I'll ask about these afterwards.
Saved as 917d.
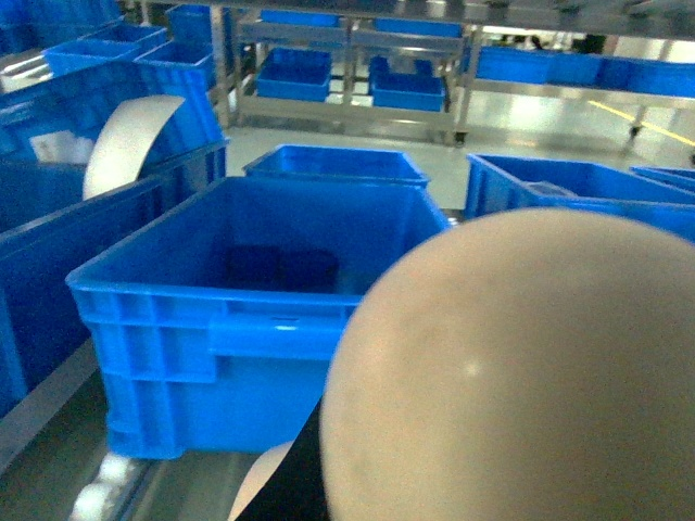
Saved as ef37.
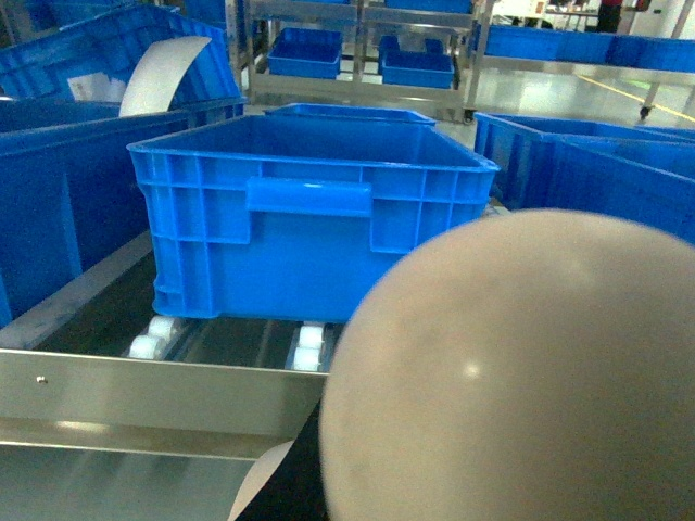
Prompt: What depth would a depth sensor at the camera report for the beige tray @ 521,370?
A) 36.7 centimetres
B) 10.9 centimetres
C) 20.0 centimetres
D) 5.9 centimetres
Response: D

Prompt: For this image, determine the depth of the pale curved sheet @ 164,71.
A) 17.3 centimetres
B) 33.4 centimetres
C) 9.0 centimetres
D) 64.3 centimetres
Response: D

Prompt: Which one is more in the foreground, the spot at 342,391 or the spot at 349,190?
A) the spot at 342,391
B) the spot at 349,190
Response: A

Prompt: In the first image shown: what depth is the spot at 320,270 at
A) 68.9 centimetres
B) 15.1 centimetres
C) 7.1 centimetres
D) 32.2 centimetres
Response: A

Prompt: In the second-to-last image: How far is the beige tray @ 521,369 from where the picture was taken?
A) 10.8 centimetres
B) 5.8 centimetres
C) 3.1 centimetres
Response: B

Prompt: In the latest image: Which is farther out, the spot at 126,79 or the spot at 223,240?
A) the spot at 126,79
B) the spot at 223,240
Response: A

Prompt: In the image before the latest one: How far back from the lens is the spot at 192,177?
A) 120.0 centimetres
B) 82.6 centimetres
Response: B

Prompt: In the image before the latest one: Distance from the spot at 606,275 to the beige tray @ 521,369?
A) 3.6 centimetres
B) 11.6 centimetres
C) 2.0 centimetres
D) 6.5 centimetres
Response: C

